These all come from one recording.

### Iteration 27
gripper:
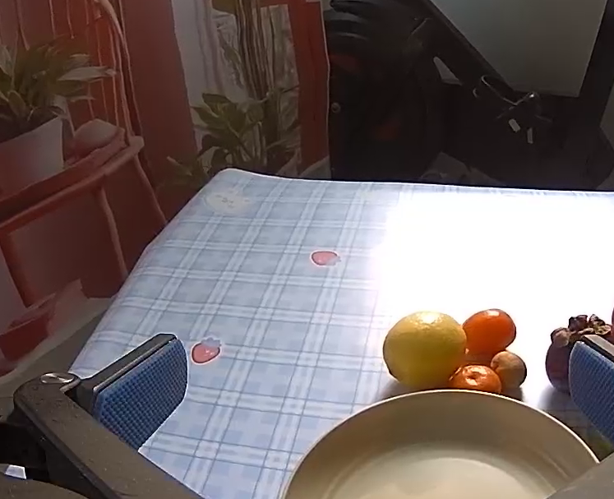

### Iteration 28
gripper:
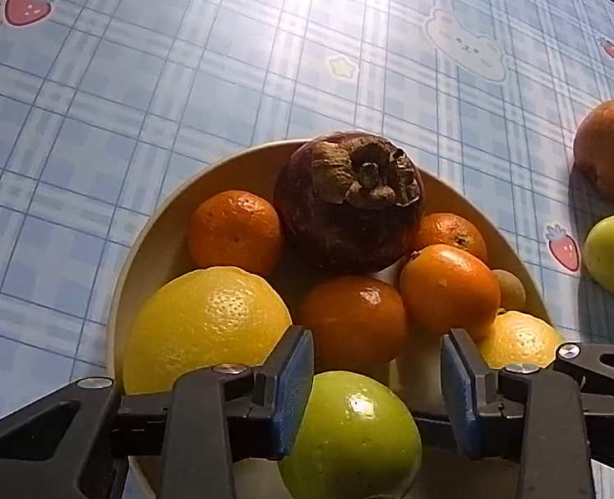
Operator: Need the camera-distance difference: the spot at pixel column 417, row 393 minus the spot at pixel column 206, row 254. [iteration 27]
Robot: -22 cm.
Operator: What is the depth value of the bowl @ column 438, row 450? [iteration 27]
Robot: 39 cm.
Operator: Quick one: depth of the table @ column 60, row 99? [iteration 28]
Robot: 25 cm.
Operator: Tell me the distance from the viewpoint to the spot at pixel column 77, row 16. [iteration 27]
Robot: 83 cm.
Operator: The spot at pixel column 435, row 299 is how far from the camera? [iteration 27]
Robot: 52 cm.
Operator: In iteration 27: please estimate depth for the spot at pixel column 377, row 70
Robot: 133 cm.
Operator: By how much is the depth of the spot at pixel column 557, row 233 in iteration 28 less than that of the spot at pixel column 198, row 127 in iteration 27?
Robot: 77 cm.
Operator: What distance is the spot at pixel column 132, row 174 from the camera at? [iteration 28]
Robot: 25 cm.
